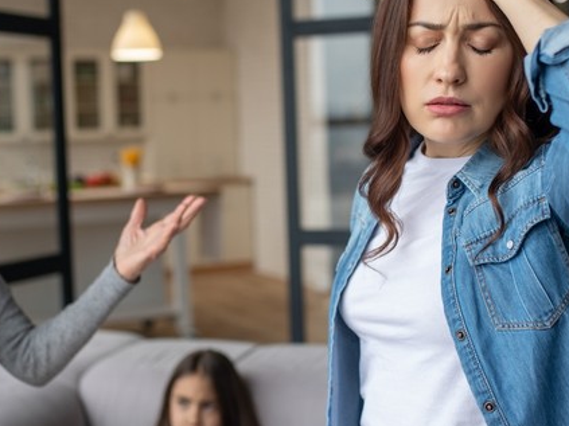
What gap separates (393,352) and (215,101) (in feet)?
28.4

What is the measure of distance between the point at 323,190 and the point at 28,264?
104cm

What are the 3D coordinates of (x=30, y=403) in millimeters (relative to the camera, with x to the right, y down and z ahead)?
(-604, 454, 2416)

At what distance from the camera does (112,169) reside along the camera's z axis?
926 centimetres

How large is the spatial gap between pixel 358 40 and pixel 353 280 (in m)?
2.35

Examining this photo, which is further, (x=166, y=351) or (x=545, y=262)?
(x=166, y=351)

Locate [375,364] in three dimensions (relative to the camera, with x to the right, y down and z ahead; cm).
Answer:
(11, 18, 123)

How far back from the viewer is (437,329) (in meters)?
1.13

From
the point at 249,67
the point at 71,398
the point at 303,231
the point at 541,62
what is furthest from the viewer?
the point at 249,67

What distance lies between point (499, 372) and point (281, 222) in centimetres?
791

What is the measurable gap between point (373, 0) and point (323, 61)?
265mm

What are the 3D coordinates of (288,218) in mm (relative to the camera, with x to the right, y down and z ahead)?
(14, 19, 3544)

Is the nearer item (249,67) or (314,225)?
(314,225)

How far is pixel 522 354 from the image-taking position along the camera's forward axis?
42.6 inches

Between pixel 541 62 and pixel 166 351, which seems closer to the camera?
pixel 541 62

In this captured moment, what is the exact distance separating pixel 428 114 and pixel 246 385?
147 cm

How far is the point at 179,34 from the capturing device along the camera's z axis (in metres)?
9.78

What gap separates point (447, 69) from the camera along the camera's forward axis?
3.68 feet

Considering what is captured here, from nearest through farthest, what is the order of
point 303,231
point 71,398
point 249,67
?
1. point 71,398
2. point 303,231
3. point 249,67

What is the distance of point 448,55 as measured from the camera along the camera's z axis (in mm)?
1125

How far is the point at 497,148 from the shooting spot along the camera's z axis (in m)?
1.14

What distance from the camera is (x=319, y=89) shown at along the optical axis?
3601 millimetres

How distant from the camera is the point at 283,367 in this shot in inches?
99.6
